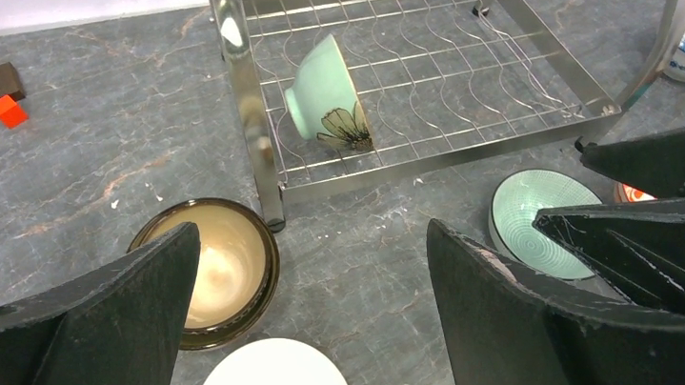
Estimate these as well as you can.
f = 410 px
Give the horizontal offset in the image from the fingertips to the brown bowl at <238, 263>.
A) left: 0.068 metres B) right: 0.068 metres
Answer: A)
In the direction the gripper is pointing, how far off is the pale green bowl at <533, 190>?
A) 0.242 metres B) 0.166 metres
Answer: B)
How much farther forward along the gripper's axis is the brown bowl at <238, 263> than the fingertips?
A) 0.068 metres B) 0.136 metres C) 0.193 metres D) 0.096 metres
Answer: D)
left or right of the jaws: the pale green bowl at <533, 190>
A) left B) right
Answer: B)
